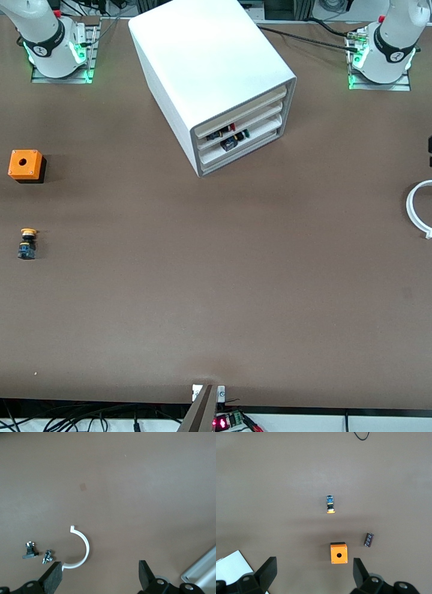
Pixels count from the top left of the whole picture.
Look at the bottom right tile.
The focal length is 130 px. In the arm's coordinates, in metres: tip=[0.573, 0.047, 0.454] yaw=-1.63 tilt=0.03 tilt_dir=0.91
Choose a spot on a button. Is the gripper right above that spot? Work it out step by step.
Button: at (330, 504)
Going straight down, the gripper lands at: (324, 516)
Offset right in the picture: about 0.030 m
Offset up in the picture: about 0.060 m
Picture right, in the arm's axes = (cos(yaw), sin(yaw)) = (cos(-1.63), sin(-1.63)) = (-0.059, -0.998)
Picture up, in the arm's axes = (-sin(yaw), cos(yaw)) = (0.998, -0.059)
Move = offset right * picture right + offset up * picture up = 0.030 * (-0.059, -0.998) + 0.060 * (0.998, -0.059) = (0.058, -0.033) m
Goal = tip + move = (0.573, 0.047) + (0.058, -0.033) = (0.631, 0.014) m
Distance to move = sqrt(0.058^2 + (-0.033)^2) = 0.067 m
Lined up (within 0.02 m)? 0.067 >= 0.02, so no
